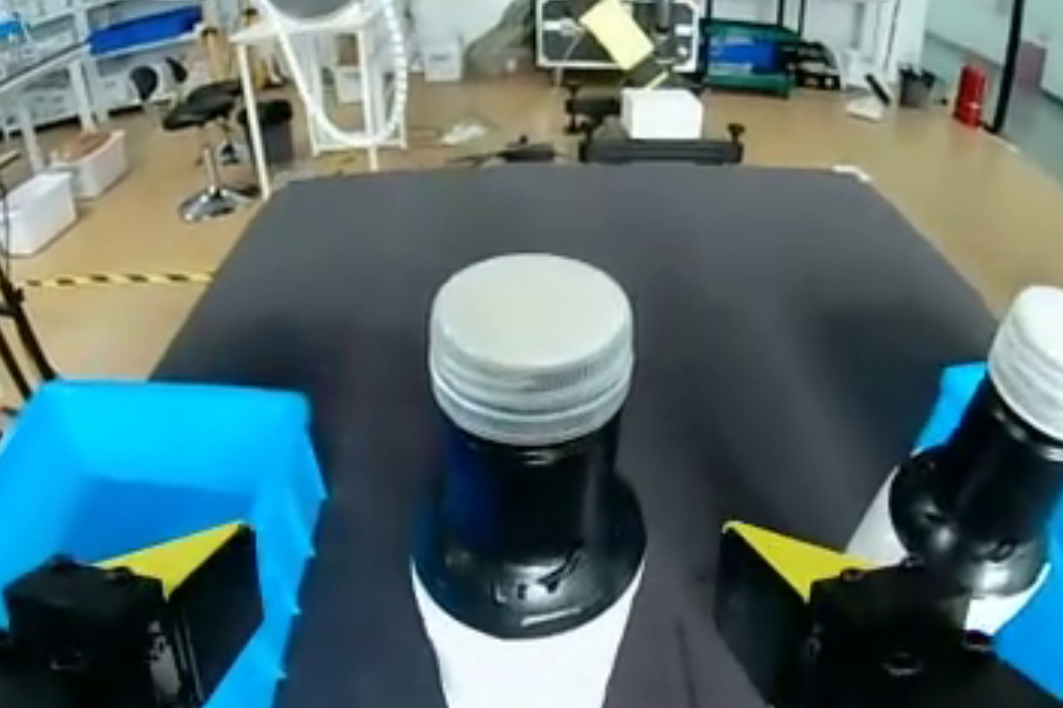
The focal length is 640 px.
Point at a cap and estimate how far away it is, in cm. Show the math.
Position in the image: (528, 329)
Edges: (432, 349), (630, 349)
Size in the image = 630 - 432 = 198 px
Real size ≈ 3.6 cm
Distance = focal length × real size / size in the image = 640 × 3.6 / 198 = 11.6 cm
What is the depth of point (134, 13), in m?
3.598
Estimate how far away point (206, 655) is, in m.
0.087
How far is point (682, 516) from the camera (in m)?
0.310
